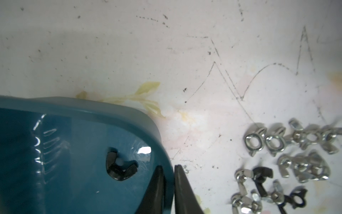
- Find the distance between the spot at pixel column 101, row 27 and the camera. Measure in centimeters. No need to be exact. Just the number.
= 12
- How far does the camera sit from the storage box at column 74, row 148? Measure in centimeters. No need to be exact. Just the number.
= 14
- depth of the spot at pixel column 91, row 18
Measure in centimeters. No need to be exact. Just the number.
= 12
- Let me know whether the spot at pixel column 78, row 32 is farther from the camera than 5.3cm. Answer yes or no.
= Yes
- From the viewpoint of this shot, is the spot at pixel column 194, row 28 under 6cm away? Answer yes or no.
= No
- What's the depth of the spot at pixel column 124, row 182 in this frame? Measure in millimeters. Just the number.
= 150
